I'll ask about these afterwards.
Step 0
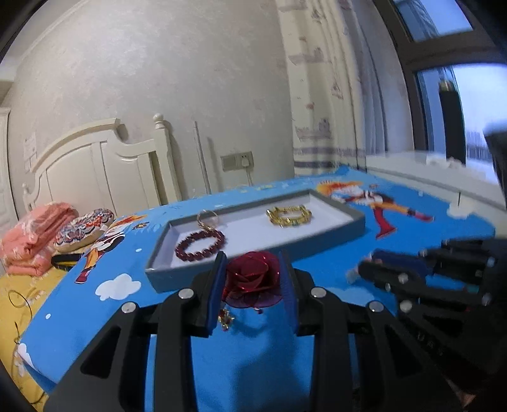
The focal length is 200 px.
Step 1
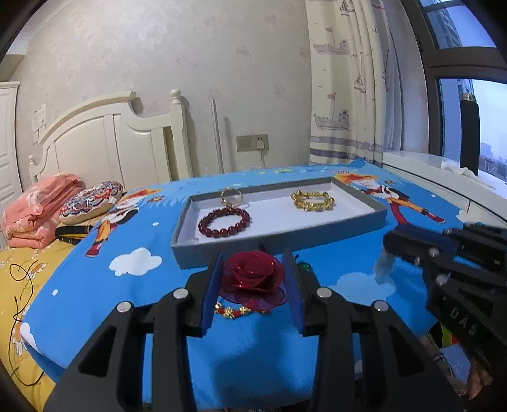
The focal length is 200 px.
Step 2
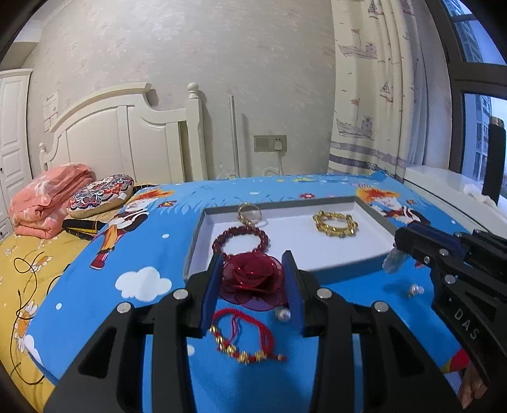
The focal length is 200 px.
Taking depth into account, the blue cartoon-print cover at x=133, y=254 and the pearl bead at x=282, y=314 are 9.4 inches apart.
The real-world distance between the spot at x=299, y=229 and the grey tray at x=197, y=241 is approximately 6.3 inches.
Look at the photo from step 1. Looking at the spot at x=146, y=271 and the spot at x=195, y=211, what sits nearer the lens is the spot at x=146, y=271.
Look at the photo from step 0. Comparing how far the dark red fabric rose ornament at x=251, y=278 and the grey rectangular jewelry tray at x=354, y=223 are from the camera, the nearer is the dark red fabric rose ornament.
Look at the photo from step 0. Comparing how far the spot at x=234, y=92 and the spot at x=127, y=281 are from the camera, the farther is the spot at x=234, y=92.
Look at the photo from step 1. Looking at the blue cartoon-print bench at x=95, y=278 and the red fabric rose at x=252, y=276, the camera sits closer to the red fabric rose.
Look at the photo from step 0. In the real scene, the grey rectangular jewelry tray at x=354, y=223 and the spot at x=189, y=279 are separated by 8.5 inches, point to point.
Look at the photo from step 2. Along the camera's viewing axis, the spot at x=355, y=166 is 27.9 inches out.
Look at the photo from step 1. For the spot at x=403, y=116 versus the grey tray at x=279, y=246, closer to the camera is the grey tray at x=279, y=246.
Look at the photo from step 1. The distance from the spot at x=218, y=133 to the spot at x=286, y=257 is 36.9 inches.
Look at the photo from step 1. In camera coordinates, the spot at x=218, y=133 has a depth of 36.5 inches.
